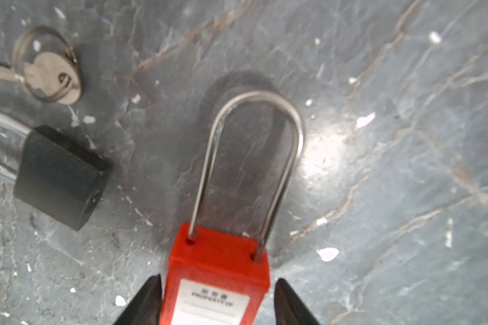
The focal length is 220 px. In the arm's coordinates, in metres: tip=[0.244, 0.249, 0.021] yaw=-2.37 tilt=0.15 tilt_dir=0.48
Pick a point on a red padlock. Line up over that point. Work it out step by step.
Red padlock: at (217, 283)
Spot straight below the gripper: (215, 287)
Offset right in the image ≈ 0.002 m
Offset up in the image ≈ 0.012 m
Image right, in the arm's axes = (cos(yaw), sin(yaw)) = (cos(-2.37), sin(-2.37)) = (-0.717, -0.697)
Image up, in the arm's axes = (-sin(yaw), cos(yaw)) = (0.697, -0.717)
Move = offset right × image right + offset up × image up = 0.002 × (-0.717, -0.697) + 0.012 × (0.697, -0.717) = (0.007, -0.010) m
New position = tip + move = (0.244, 0.249) + (0.007, -0.010) = (0.251, 0.239) m
Distance to move = √(0.007² + (-0.010)²) = 0.012 m
Lined up before moving (within 0.02 m)? 0.012 < 0.02, so yes
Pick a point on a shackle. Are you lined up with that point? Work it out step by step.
Shackle: at (256, 96)
Spot straight below the gripper: (215, 287)
Offset right in the image ≈ 0.013 m
Offset up in the image ≈ 0.072 m
Image right, in the arm's axes = (cos(yaw), sin(yaw)) = (cos(-2.37), sin(-2.37)) = (-0.717, -0.697)
Image up, in the arm's axes = (-sin(yaw), cos(yaw)) = (0.697, -0.717)
Move = offset right × image right + offset up × image up = 0.013 × (-0.717, -0.697) + 0.072 × (0.697, -0.717) = (0.041, -0.061) m
New position = tip + move = (0.244, 0.249) + (0.041, -0.061) = (0.285, 0.188) m
Distance to move = √(0.041² + (-0.061)²) = 0.073 m
Lined up (within 0.02 m)? 0.073 ≥ 0.02, so no
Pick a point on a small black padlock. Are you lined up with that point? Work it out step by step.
Small black padlock: at (60, 178)
Spot straight below the gripper: (215, 287)
Offset right in the image ≈ -0.058 m
Offset up in the image ≈ 0.045 m
Image right, in the arm's axes = (cos(yaw), sin(yaw)) = (cos(-2.37), sin(-2.37)) = (-0.717, -0.697)
Image up, in the arm's axes = (-sin(yaw), cos(yaw)) = (0.697, -0.717)
Move = offset right × image right + offset up × image up = -0.058 × (-0.717, -0.697) + 0.045 × (0.697, -0.717) = (0.073, 0.008) m
New position = tip + move = (0.244, 0.249) + (0.073, 0.008) = (0.317, 0.257) m
Distance to move = √(0.073² + 0.008²) = 0.073 m
Lined up (within 0.02 m)? 0.073 ≥ 0.02, so no
